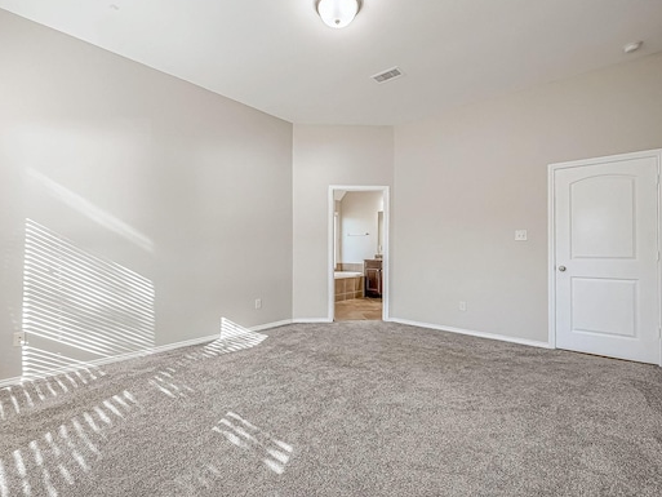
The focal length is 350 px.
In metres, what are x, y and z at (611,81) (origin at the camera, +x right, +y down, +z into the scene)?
(2.70, -1.61, 3.51)

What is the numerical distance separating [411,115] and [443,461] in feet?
13.7

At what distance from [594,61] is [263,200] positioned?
377cm

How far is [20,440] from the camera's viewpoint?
1.87m

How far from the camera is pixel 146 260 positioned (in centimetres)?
343

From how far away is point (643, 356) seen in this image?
11.0ft

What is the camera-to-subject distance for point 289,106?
4.45 m

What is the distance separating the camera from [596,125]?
359 cm

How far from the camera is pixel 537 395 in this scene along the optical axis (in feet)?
8.46

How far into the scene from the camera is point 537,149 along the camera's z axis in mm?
3959

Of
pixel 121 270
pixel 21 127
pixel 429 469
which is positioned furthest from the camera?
pixel 121 270

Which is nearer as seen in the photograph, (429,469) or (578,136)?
(429,469)

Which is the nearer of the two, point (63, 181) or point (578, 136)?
point (63, 181)

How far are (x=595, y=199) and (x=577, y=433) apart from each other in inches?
98.1

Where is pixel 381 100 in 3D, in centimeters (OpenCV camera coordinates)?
(60, -179, 427)

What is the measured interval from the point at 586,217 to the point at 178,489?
409cm

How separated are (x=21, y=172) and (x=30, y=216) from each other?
0.34 meters

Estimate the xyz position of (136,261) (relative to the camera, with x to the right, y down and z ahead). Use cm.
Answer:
(-188, 12, 335)

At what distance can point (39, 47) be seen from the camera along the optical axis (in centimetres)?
275

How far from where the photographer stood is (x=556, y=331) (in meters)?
3.81

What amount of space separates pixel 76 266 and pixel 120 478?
2.06m

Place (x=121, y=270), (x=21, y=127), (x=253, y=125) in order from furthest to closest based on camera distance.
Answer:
(x=253, y=125) > (x=121, y=270) > (x=21, y=127)

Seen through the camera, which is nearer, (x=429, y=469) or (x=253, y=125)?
(x=429, y=469)
